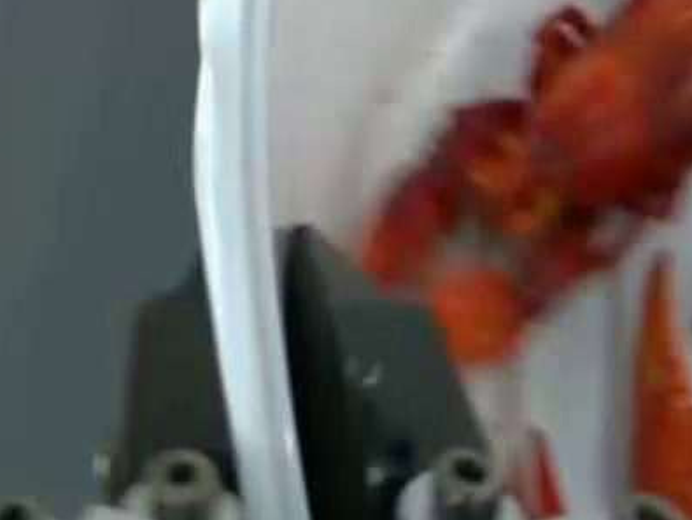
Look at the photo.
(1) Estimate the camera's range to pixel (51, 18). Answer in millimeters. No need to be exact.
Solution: Depth: 223 mm.
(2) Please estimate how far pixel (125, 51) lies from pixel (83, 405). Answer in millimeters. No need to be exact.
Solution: ~76 mm
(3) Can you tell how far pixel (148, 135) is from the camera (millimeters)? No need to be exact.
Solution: 216 mm.
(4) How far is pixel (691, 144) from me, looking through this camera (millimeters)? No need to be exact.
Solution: Roughly 206 mm from the viewpoint.
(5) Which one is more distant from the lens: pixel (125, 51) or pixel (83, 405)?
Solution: Pixel (125, 51) is more distant.
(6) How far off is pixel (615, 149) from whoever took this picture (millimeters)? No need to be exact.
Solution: About 200 mm from the camera.
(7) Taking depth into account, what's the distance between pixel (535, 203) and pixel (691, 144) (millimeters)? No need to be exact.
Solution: Just about 37 mm.
